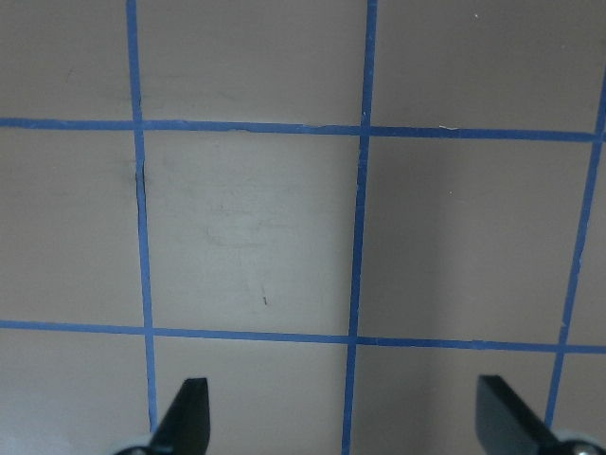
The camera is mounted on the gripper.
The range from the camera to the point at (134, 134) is 46.7 centimeters.
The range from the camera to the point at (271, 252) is 49.1 centimeters.
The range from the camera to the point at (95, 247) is 49.6 centimeters.
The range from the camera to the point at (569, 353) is 50.5 centimeters.
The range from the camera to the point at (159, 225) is 48.8 centimeters.
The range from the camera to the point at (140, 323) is 51.5 centimeters.
